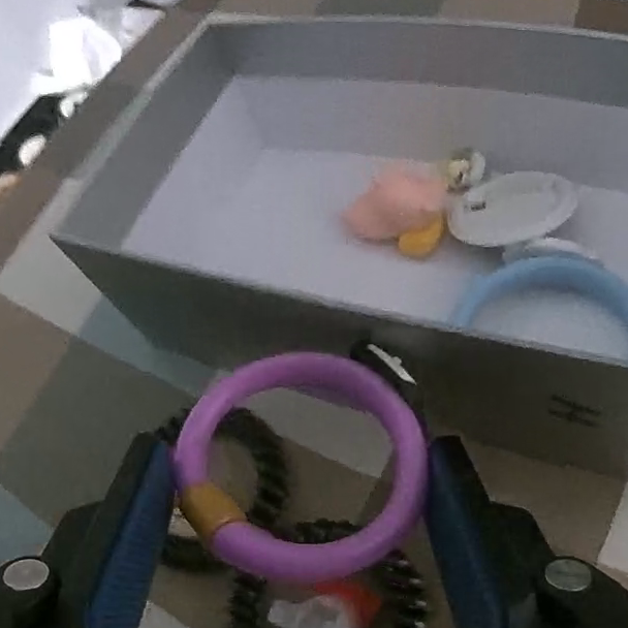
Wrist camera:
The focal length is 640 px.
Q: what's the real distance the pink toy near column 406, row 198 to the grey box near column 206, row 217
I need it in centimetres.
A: approximately 7.4 centimetres
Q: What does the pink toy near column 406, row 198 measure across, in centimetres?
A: approximately 2.0 centimetres
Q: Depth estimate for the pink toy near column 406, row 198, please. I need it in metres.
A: approximately 0.190 metres
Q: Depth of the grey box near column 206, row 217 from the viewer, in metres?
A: approximately 0.224 metres
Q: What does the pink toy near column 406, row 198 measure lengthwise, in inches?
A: approximately 1.1 inches
